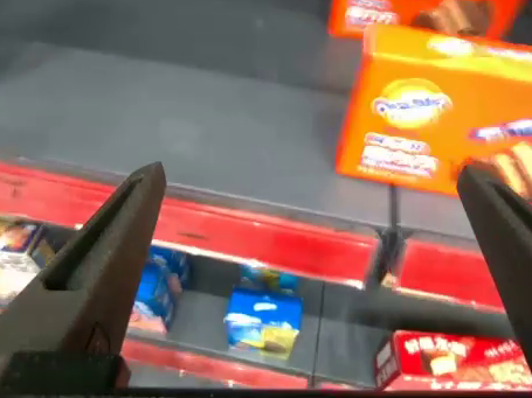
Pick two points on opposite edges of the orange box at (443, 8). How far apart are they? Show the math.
Physical span ≈ 19.0 cm
Opposite edges: (331, 8), (518, 8)
Span in pixels = 518 − 331 = 187 px
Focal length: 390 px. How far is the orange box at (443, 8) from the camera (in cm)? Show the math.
Depth = focal length × physical span / span in pixels = 390 × 19.0 / 187 = 39.6 cm
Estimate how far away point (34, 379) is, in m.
0.058
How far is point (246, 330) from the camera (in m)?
0.516
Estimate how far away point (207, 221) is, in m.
0.267
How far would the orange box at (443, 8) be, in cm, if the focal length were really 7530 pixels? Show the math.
Depth = focal length × physical span / span in pixels = 7530 × 19.0 / 187 = 765.1 cm
